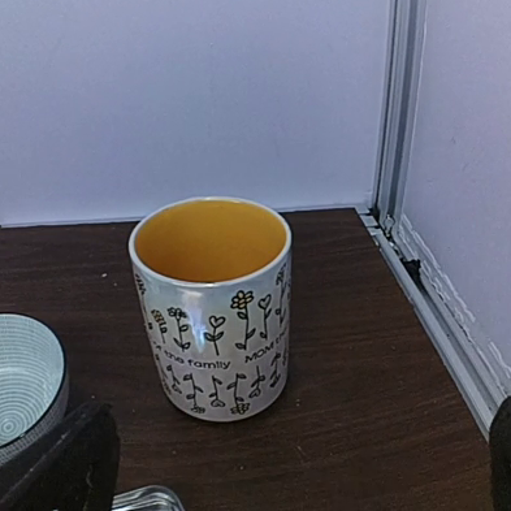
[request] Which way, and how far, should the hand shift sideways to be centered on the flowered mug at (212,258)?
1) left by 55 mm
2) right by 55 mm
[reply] 1
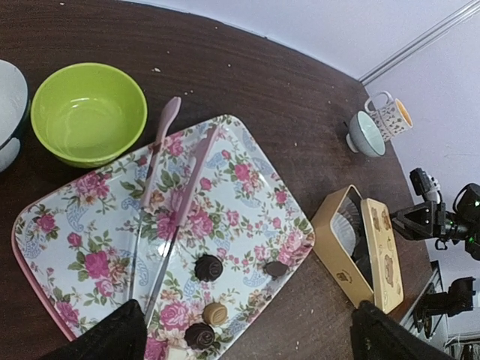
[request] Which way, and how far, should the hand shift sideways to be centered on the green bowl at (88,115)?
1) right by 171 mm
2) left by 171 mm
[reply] 2
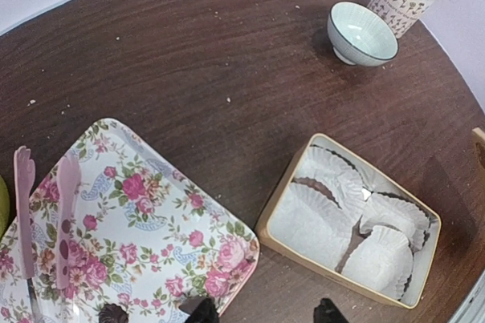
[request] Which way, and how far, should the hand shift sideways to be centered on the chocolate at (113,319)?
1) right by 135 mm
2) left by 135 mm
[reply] 2
